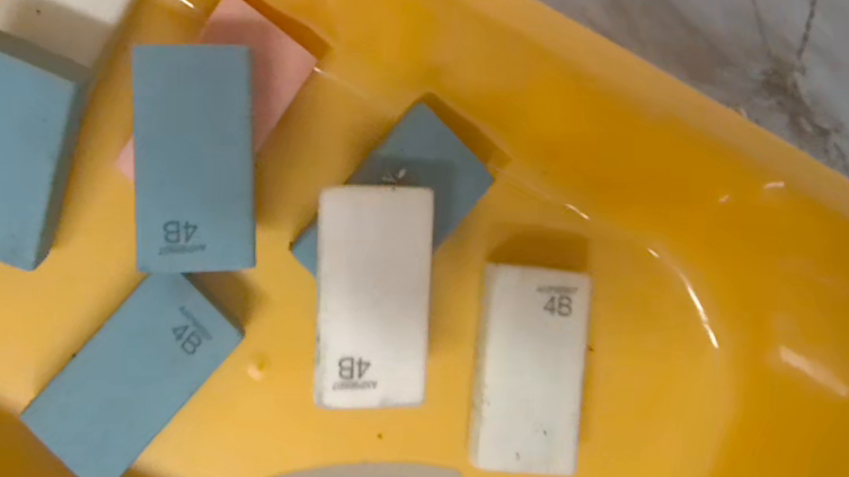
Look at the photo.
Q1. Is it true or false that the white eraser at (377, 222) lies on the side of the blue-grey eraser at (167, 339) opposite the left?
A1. True.

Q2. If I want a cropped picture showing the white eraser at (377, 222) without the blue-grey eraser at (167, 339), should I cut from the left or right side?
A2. Left.

